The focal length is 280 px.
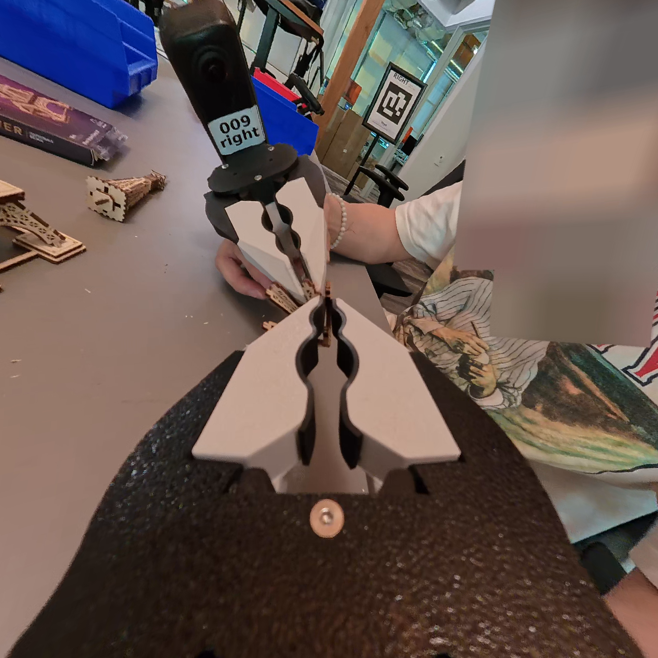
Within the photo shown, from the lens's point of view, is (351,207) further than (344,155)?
No

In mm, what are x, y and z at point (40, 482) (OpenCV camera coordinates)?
(-113, 60, 109)

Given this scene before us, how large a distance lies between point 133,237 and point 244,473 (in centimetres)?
24.7

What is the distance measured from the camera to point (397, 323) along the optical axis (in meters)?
0.445

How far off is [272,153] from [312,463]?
9.17 inches

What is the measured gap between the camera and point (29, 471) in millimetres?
109

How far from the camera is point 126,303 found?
0.603 feet

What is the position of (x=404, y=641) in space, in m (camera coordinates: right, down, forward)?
(0.010, 0.043, 0.038)

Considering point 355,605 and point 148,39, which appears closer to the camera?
point 355,605

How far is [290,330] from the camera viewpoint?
10.6 centimetres

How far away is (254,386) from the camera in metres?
0.082

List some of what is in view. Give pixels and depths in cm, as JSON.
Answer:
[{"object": "grey table", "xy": [107, 338], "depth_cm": 16.1}, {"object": "purple box", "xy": [53, 124], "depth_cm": 25.2}, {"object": "wooden base assembly", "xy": [35, 231], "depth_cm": 16.7}]

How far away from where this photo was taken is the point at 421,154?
3509 millimetres

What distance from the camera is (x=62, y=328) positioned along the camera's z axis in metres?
0.153

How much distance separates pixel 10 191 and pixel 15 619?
0.193m

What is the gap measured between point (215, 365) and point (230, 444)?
0.130 metres

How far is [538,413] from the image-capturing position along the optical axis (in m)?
0.271

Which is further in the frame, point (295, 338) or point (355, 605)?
point (295, 338)
